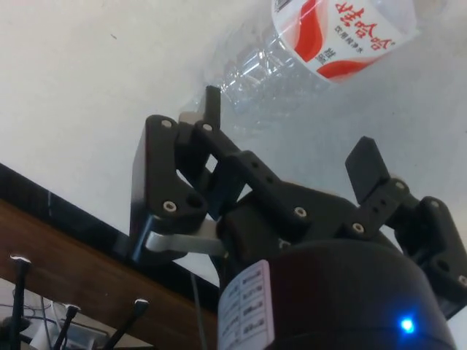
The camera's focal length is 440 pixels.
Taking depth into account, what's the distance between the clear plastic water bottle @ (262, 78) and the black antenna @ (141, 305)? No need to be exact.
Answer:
79 cm
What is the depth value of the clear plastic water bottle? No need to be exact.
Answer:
27 cm
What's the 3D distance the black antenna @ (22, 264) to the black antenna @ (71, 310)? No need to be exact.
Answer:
26 cm
